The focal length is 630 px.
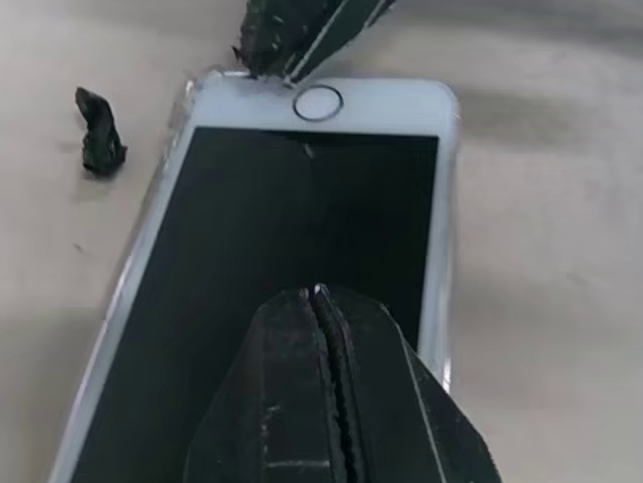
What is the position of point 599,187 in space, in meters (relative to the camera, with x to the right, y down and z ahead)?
(0.054, -0.010, 0.129)

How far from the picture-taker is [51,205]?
124 mm

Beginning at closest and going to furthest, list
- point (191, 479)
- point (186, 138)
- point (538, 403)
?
point (191, 479) → point (538, 403) → point (186, 138)

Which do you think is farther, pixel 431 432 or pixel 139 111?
pixel 139 111

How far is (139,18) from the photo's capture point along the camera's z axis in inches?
5.99

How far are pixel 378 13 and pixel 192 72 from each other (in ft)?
0.138

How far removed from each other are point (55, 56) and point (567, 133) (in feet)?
0.381

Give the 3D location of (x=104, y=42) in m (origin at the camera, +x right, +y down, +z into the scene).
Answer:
(-0.052, -0.048, 0.149)

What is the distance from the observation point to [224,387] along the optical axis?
7.1 centimetres

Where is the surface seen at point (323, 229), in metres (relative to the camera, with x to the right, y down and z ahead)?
(0.000, -0.002, 0.121)

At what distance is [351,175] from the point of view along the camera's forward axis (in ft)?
0.416

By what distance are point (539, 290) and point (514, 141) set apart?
0.034 metres

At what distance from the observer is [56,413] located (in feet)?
0.321

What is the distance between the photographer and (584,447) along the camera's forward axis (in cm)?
10.1

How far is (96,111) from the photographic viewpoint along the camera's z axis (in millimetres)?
134

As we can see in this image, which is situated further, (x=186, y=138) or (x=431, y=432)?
(x=186, y=138)

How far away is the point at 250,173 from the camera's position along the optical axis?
12.8 centimetres

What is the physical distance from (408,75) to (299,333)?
80 mm

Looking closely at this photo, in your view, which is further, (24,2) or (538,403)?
(24,2)

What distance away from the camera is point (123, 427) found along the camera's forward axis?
97mm

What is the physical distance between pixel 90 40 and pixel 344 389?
11.9 centimetres

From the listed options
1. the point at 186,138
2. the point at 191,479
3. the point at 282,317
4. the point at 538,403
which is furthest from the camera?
the point at 186,138

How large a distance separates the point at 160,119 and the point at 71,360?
0.057m
